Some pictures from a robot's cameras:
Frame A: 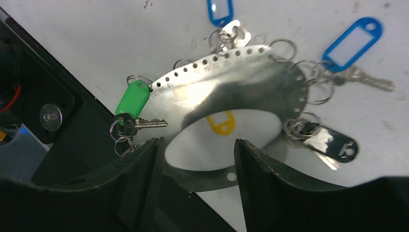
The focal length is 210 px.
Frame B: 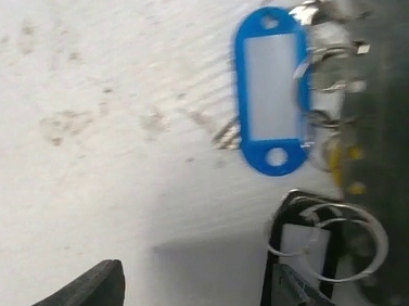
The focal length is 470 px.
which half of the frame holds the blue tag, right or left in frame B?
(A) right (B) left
(A)

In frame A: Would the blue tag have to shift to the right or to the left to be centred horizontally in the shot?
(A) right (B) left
(B)

